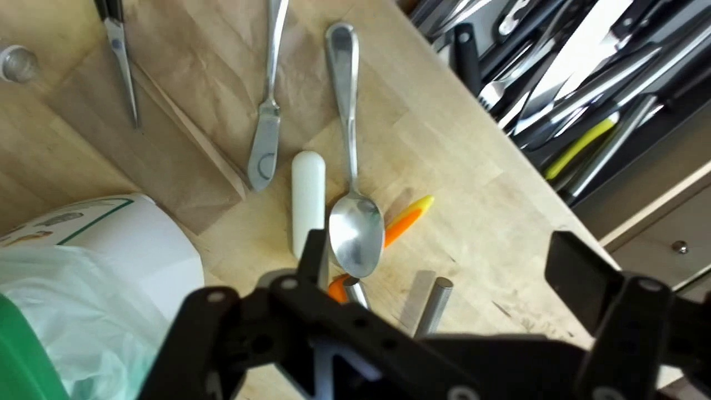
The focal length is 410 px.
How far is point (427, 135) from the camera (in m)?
0.363
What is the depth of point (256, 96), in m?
0.346
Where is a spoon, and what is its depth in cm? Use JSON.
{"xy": [356, 225], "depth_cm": 39.1}
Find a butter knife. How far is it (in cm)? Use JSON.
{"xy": [263, 157], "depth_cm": 36.1}
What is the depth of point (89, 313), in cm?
24.9
